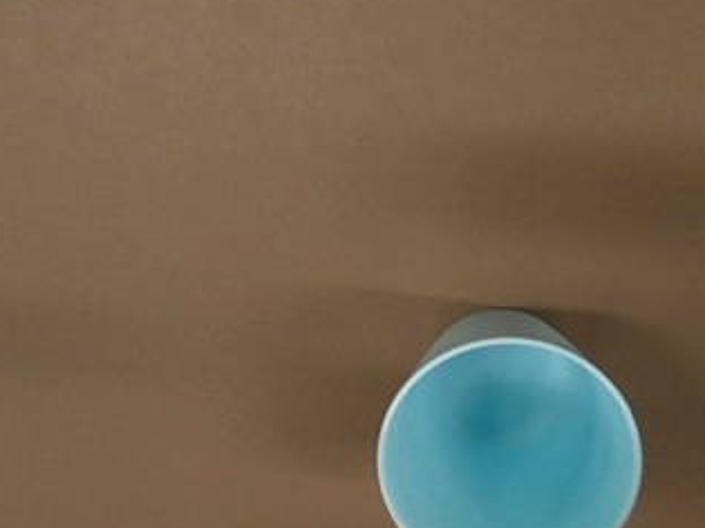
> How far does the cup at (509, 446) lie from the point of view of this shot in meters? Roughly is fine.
Estimated at 0.32 meters.
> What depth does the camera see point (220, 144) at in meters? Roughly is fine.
The camera is 0.32 meters from point (220, 144).
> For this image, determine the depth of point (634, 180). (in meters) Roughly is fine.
Close to 0.31 meters.
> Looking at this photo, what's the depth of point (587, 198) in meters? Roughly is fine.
Roughly 0.31 meters.
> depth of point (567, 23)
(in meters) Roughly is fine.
That's 0.30 meters.
